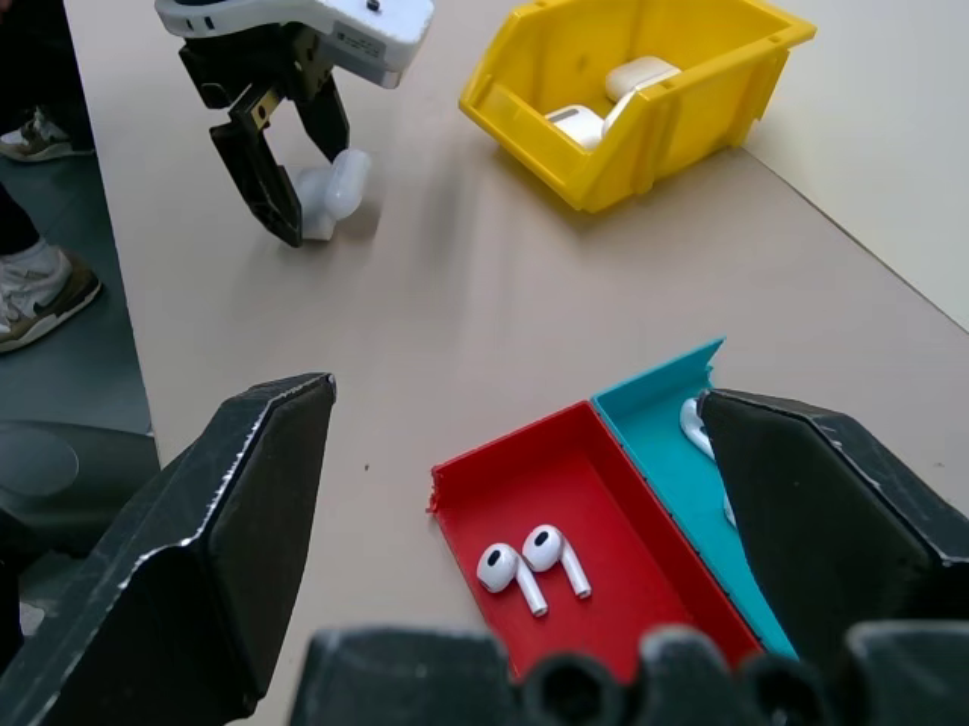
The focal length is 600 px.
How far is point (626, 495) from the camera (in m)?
0.239
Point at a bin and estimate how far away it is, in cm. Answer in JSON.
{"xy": [553, 52], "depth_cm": 37.6}
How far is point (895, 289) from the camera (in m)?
0.318
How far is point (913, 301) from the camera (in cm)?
31.3
